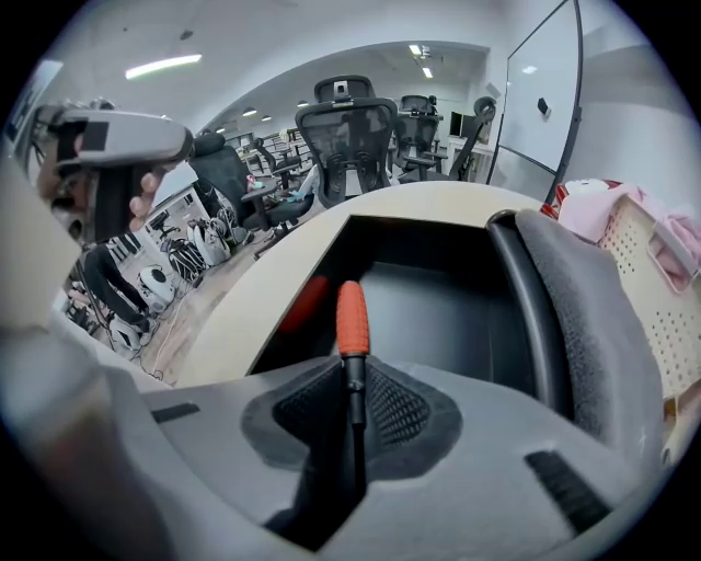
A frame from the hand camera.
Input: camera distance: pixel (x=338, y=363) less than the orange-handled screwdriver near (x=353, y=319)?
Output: Yes.
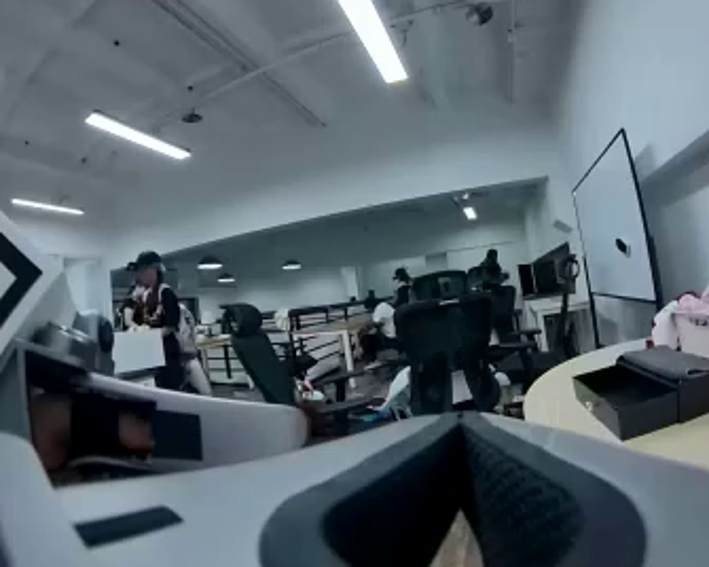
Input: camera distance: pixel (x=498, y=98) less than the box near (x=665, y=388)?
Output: No.
